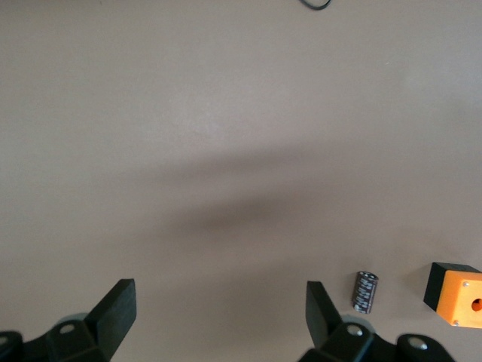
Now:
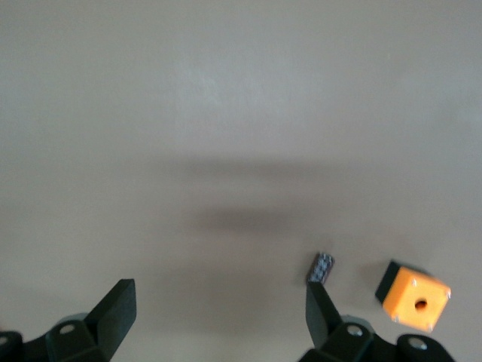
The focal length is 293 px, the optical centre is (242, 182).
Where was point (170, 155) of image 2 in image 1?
[188, 209]
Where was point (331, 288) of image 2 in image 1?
[379, 305]
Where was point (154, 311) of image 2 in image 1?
out of view
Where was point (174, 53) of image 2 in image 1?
[172, 105]
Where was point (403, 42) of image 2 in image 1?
[399, 46]
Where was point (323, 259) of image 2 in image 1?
[366, 279]
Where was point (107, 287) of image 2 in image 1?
[149, 357]
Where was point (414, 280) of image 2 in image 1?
[465, 282]
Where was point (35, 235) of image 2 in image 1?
hidden
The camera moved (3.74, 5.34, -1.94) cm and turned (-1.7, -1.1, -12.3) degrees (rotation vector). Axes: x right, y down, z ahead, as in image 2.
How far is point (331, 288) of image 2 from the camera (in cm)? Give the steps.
Same point in image 1: (379, 305)
Lens distortion: small
With the camera's turn undone = (379, 305) rotated by (1.7, 1.1, 12.3) degrees = (356, 323)
Shift in y = 323 - 288 = 35 px
Pixels from centre = 323 - 182 = 141 px
Depth = (focal length · move down - pixels from centre · move ahead) / shift = (293 · 5.34 - 141 · (-1.94)) / 35 = (1564.62 - (-273.54)) / 35 = 1838.16 / 35 = 52.5 cm
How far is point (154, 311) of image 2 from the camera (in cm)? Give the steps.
Same point in image 1: out of view, so can't triangulate
Estimated depth ≈ 53.0 cm
